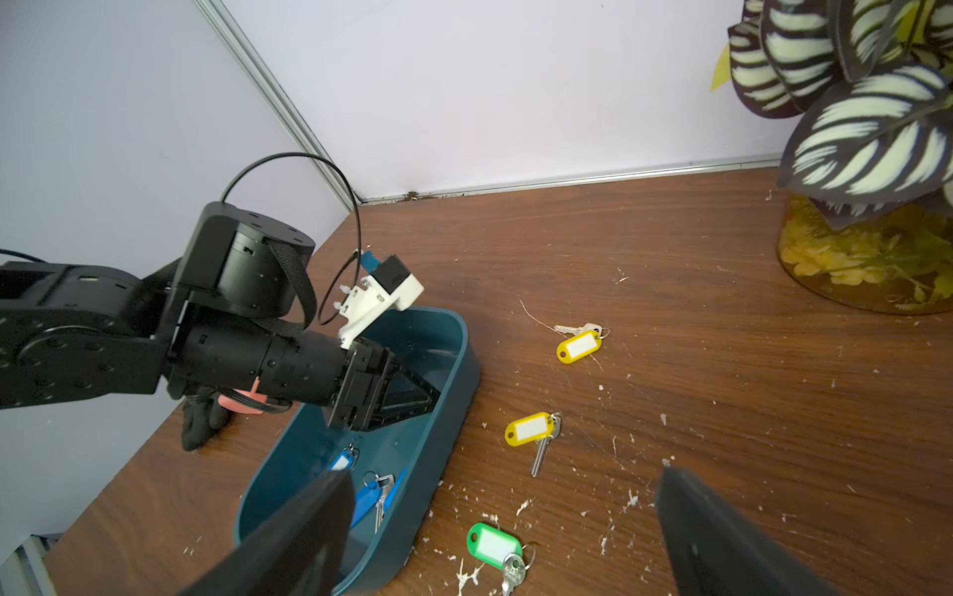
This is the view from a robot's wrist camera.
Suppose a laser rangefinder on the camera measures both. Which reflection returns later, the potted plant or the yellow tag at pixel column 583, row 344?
The yellow tag.

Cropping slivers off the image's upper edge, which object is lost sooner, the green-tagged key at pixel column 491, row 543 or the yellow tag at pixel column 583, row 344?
The yellow tag.

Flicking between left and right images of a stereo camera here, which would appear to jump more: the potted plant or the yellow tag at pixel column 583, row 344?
The potted plant.

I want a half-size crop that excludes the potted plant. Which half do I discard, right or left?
Right.

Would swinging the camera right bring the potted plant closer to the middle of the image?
Yes.

